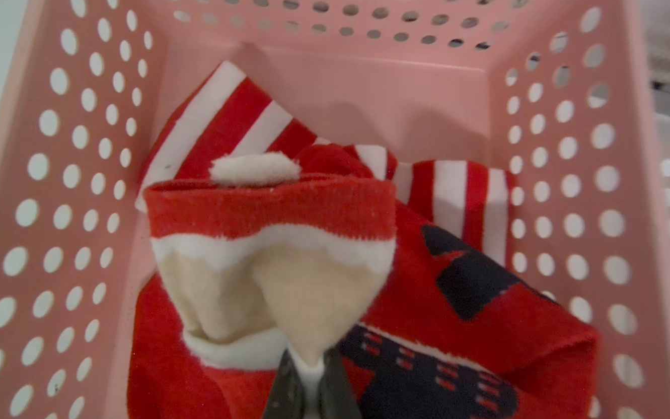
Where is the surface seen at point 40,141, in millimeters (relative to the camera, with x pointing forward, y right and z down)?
(108, -102, -22)

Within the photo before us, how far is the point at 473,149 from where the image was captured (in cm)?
19.4

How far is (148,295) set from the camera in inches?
6.15

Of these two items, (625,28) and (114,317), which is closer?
(625,28)

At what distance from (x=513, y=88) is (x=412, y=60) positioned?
0.179 ft

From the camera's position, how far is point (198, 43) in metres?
0.182

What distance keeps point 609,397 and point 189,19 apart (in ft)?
0.764

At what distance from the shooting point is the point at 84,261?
138 millimetres

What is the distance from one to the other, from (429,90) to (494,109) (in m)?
0.037

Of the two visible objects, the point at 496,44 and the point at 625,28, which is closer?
the point at 625,28

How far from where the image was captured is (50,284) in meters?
0.122

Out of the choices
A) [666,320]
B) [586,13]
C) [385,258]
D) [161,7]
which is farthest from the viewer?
[161,7]

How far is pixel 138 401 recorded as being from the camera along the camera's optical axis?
0.469 ft

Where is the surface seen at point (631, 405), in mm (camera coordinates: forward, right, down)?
(121, 94, 57)

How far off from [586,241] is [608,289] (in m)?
0.017

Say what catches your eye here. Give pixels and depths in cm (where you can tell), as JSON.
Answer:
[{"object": "pink basket", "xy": [358, 48], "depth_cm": 18.6}, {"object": "striped sock", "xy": [233, 117], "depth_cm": 16.6}, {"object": "Santa-face sock", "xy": [268, 242]}]

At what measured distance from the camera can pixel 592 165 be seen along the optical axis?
5.28 inches

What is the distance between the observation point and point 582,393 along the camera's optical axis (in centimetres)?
12.2
